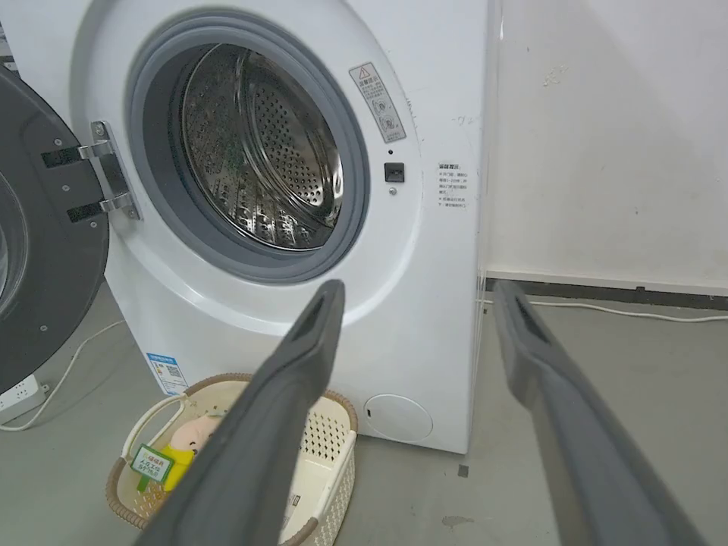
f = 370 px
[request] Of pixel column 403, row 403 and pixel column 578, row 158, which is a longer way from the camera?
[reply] Pixel column 578, row 158.
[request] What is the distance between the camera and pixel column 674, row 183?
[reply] 0.725 m.
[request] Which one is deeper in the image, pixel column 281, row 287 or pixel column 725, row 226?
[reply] Pixel column 725, row 226.
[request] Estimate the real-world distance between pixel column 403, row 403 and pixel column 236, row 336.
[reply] 0.281 m.
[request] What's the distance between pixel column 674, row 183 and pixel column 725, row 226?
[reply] 0.163 m.
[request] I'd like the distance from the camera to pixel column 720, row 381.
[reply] 0.648 m.
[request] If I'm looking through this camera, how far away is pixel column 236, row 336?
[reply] 0.614 m.
